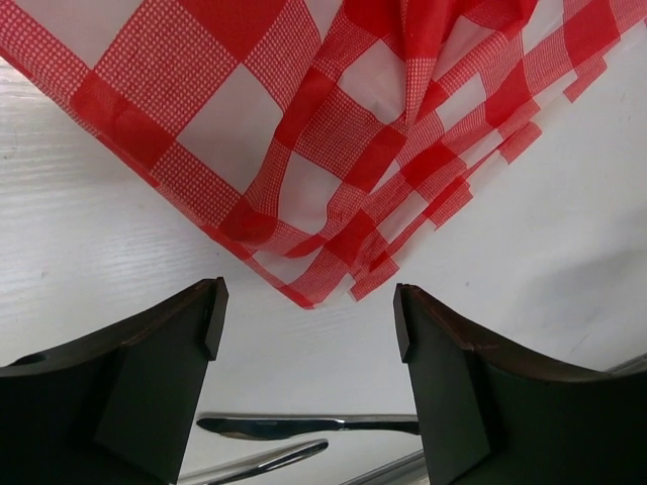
Give me the range from the camera to the spot at pixel (355, 300). Approx. 0.242 m.
Kindly provide the distance between the spot at pixel (396, 84) and the spot at pixel (300, 275). Approx. 0.108 m.
Estimate depth: the spot at pixel (399, 245). Approx. 0.238 m.
How far is the spot at pixel (524, 227) to the spot at pixel (399, 245)? Approx. 0.130 m.
